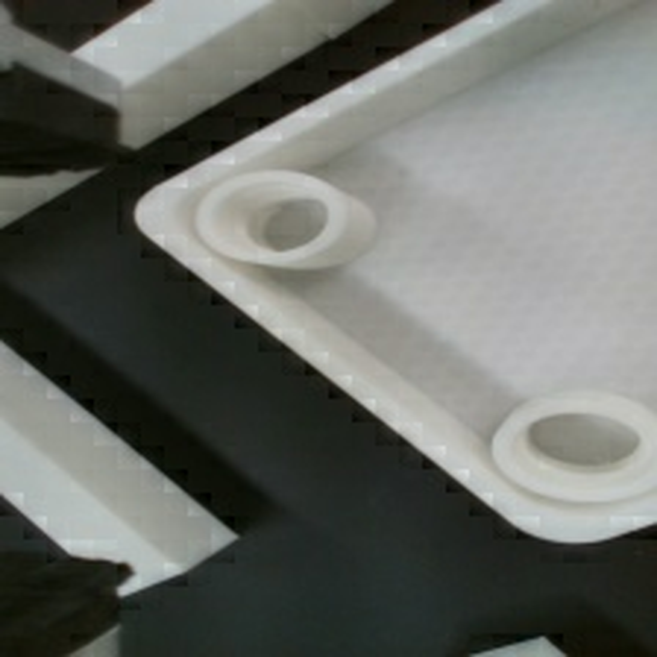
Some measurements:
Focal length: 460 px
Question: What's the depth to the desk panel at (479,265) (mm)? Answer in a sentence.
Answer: The depth is 183 mm.

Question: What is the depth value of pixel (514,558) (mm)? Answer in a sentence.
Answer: Pixel (514,558) sits about 186 mm away.

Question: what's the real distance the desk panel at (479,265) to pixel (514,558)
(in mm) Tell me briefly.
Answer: Straight line: 117 mm.

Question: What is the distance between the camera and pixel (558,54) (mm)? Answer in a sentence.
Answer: Its depth is about 173 mm.

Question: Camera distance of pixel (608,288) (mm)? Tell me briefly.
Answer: About 174 mm from the camera.

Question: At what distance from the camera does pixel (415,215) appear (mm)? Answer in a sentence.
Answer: I'd say 186 mm.

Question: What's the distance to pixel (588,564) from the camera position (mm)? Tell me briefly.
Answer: Depth: 182 mm.

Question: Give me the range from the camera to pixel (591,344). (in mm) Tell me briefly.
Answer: Approximately 176 mm.

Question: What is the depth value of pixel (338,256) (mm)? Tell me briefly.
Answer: 177 mm from the camera.

